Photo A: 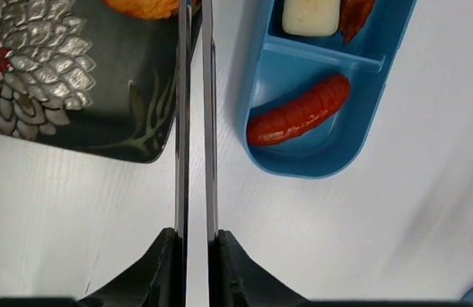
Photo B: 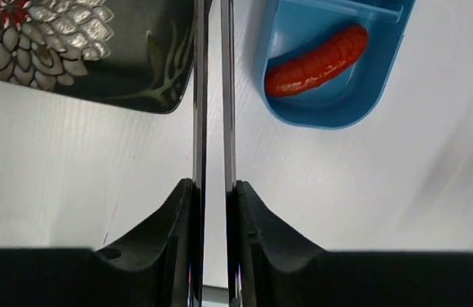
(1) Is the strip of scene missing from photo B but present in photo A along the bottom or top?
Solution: Top.
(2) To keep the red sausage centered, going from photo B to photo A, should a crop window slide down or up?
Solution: Down.
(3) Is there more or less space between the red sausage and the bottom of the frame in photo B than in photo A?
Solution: More.
